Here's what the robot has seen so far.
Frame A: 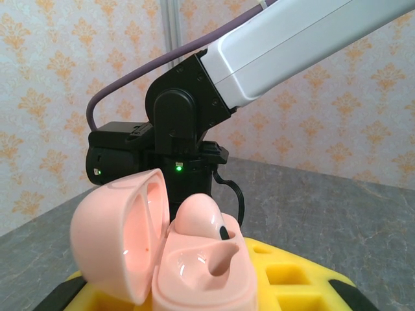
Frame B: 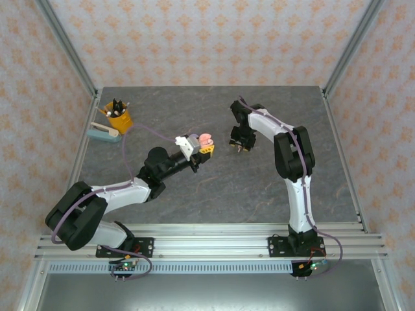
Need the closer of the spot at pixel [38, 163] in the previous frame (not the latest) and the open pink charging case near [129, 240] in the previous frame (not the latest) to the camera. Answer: the open pink charging case near [129, 240] in the previous frame (not the latest)
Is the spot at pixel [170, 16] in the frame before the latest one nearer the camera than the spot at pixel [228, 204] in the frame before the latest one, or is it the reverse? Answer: the spot at pixel [228, 204] in the frame before the latest one
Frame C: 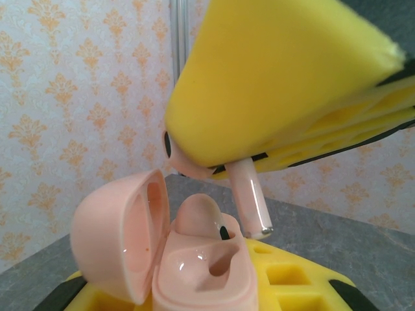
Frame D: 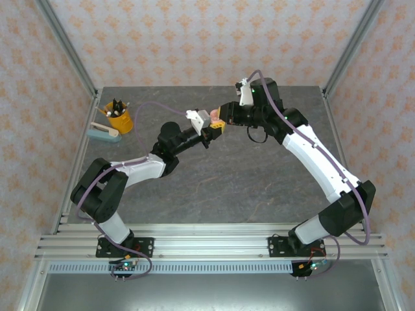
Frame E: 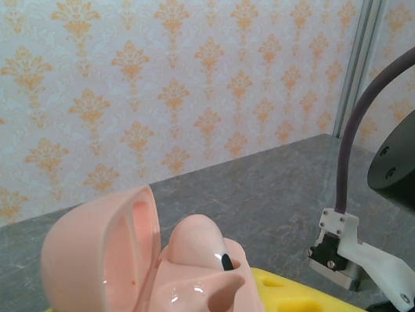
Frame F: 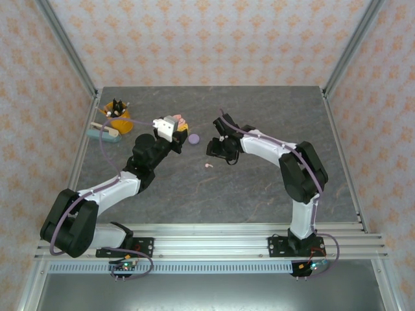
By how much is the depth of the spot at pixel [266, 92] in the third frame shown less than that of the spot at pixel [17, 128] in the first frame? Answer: 42.7cm
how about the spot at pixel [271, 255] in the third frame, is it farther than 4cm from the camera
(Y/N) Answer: Y
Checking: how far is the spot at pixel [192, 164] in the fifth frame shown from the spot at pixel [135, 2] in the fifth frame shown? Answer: 30.0cm
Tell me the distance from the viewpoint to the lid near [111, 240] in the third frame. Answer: 4.7cm
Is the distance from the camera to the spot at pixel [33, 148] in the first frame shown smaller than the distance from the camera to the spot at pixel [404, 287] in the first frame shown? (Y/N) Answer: N
